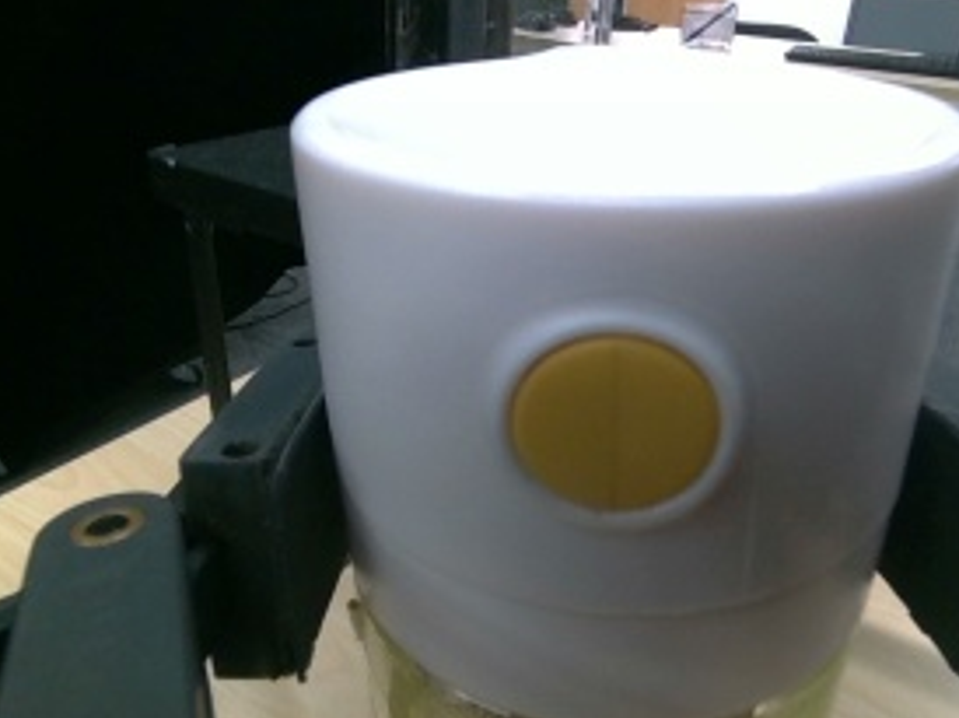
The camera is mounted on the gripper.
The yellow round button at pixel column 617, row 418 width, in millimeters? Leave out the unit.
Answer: 15
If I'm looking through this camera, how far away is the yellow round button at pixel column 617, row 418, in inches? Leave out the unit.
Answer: 2.2
